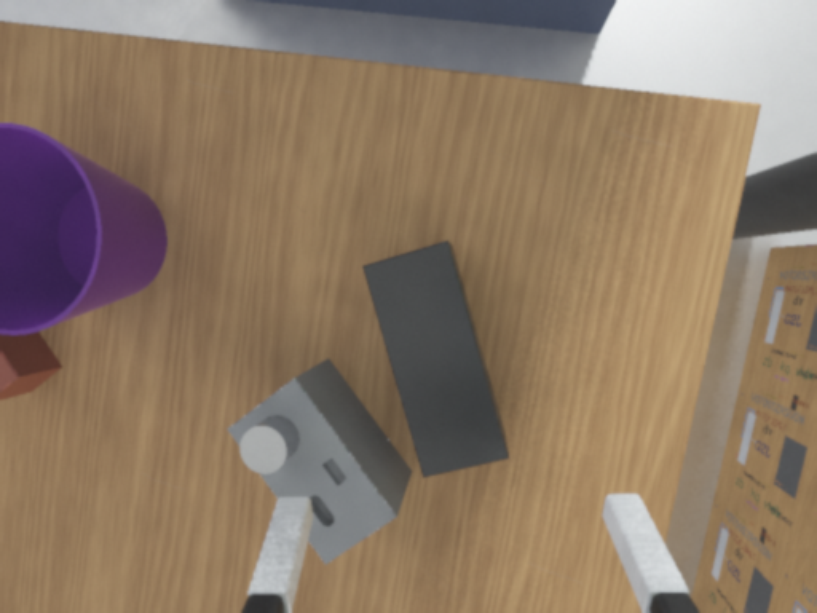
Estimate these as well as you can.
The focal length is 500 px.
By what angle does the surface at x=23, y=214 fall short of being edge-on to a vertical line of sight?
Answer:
Around 11°
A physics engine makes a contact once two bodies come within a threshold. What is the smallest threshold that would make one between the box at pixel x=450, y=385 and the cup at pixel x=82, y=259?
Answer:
Around 11 cm
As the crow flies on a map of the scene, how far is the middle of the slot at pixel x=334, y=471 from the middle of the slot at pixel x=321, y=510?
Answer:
Around 2 cm
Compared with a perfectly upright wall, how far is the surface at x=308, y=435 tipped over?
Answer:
Around 90°
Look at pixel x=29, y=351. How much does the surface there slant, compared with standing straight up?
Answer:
Around 0°
